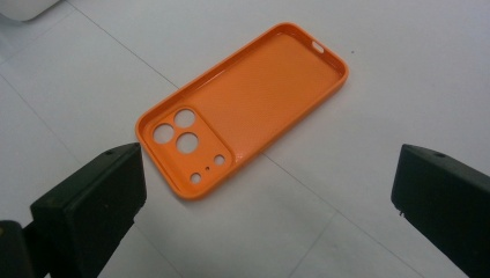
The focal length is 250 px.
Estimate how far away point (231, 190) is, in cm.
17.0
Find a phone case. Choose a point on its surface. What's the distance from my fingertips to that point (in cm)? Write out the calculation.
Where the fingertips would meet: pixel (264, 153), depth: about 11.2 cm
Phone case: pixel (243, 107), depth: about 19.1 cm
Ahead = object depth - fingertip depth = 19.1 - 11.2 = 7.9 cm
Right of the fingertips: about -1.0 cm
Down from the fingertips: about -3.0 cm
Distance = sqrt(ahead^2 + right^2 + down^2) = sqrt(7.9^2 + (-1.0)^2 + (-3.0)^2) = 8.5 cm
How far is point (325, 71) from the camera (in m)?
0.198
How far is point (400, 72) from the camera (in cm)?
19.3
